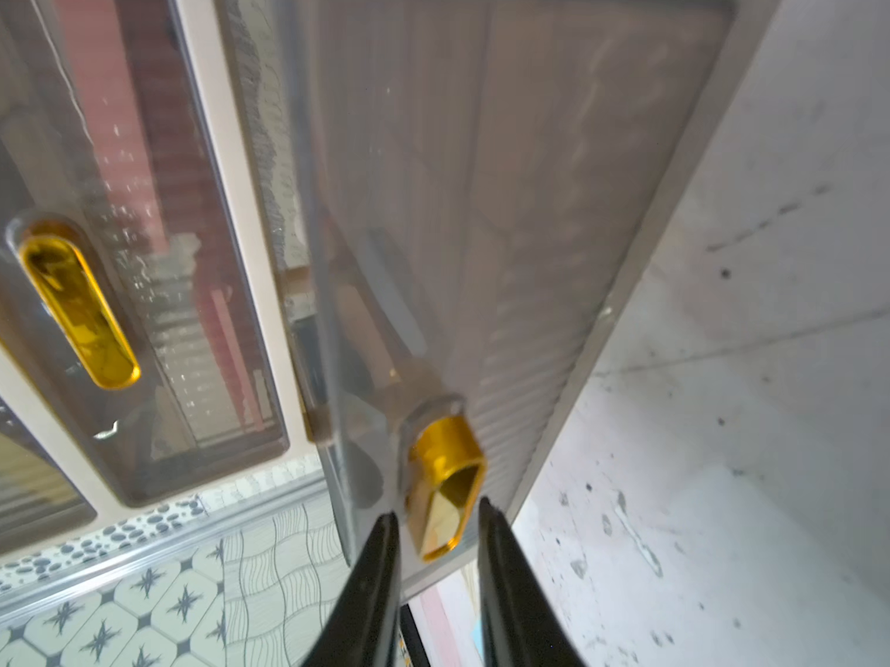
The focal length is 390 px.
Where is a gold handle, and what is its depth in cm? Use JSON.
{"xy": [52, 261], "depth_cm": 10.0}
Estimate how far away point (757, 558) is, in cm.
8.5
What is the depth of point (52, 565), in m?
0.60
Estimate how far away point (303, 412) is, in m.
0.17
